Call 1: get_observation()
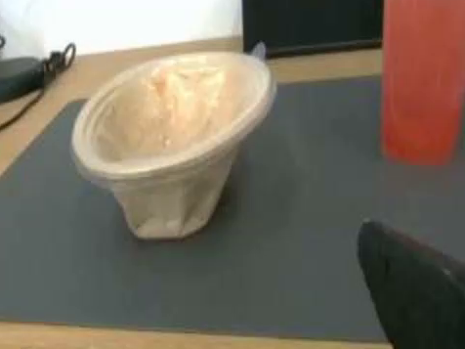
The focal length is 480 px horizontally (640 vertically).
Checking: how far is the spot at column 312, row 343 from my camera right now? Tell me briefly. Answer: About 28.0cm.
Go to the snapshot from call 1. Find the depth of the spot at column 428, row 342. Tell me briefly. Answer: Roughly 11.1cm from the viewpoint.
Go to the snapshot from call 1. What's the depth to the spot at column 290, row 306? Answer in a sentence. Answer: The camera is 30.2cm from the spot at column 290, row 306.
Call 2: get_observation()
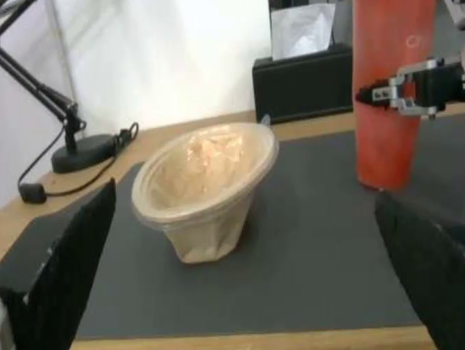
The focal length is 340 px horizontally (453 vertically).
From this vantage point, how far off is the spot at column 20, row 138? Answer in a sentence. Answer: It's about 91.3cm away.
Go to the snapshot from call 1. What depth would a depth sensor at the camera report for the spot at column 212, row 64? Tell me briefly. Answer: Maybe 46.6cm.
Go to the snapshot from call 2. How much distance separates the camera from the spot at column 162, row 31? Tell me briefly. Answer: 85.0cm or so.
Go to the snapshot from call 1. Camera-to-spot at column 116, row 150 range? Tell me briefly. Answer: Approximately 39.2cm.
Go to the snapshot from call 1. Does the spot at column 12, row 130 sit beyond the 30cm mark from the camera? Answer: yep
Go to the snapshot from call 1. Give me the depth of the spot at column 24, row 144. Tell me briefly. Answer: Roughly 54.6cm.
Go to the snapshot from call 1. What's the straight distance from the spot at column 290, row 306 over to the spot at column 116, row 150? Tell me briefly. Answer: Around 17.7cm, point to point.
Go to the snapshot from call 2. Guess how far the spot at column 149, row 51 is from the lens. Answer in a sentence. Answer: It's 86.4cm away.
